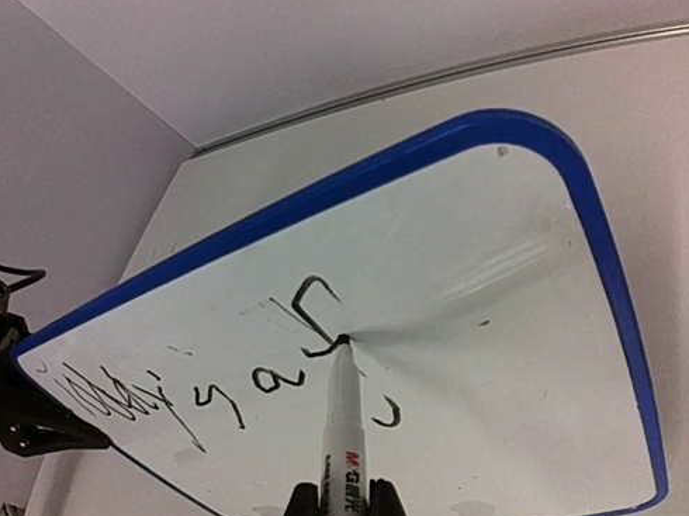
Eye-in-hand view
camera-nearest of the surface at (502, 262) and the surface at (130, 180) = the surface at (502, 262)
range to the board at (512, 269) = 10.8 cm
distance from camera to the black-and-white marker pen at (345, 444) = 10.0 cm
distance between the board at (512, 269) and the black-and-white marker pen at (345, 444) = 5.5 cm
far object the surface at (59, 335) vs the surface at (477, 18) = the surface at (477, 18)
